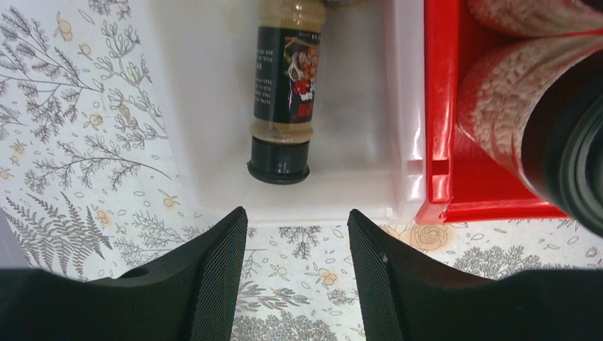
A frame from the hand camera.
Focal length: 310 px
(1) Does the white tray at (195, 32) sit on the left-hand side of the gripper in this picture?
Solution: Yes.
(2) Please say whether the red tray at (476, 192) lies to the right of the robot's hand.
Solution: Yes.
(3) if the hand moves 0.04m straight ahead, does it still fall short of the red tray at (476, 192)
Solution: No.
